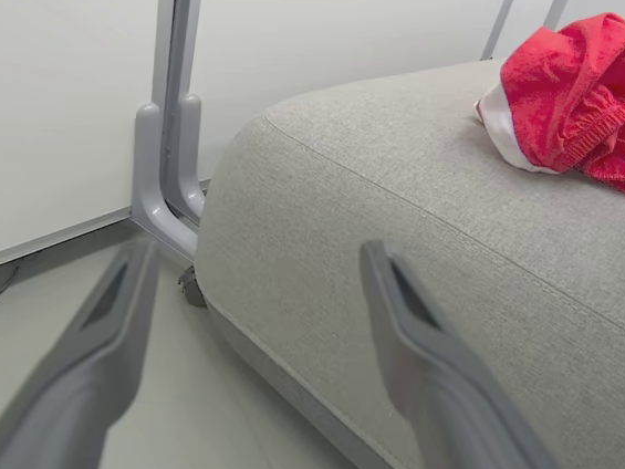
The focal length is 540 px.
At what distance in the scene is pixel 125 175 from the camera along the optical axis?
0.763 metres

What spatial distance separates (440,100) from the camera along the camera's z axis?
58.6cm

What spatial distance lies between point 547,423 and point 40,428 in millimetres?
379

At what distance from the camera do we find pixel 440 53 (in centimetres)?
132.3

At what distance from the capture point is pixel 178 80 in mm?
750

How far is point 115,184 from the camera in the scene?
75.4 cm

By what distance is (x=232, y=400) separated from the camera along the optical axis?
65.4cm

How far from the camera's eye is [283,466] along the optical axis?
601 mm

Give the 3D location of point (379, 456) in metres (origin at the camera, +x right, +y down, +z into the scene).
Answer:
(0.060, 0.198, 0.495)

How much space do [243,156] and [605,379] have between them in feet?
1.171

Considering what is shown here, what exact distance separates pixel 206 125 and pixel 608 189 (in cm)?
58.2

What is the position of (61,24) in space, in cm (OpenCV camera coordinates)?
(-27.8, -23.2, 57.2)

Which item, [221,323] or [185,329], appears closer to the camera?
[221,323]

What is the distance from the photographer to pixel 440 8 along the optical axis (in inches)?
47.35

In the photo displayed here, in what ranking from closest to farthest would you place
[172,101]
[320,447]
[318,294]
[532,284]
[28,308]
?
[532,284], [318,294], [320,447], [28,308], [172,101]

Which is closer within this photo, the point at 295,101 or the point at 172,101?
the point at 295,101

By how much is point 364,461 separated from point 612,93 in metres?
0.394

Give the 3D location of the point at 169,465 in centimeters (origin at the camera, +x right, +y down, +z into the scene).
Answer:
(-15.1, 24.4, 56.9)

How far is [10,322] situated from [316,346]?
42.4 cm

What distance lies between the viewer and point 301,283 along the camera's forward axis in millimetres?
500

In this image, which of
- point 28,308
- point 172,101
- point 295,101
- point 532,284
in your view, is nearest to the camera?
point 532,284

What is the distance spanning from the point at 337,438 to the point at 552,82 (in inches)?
14.96

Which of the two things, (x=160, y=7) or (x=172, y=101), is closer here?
(x=160, y=7)
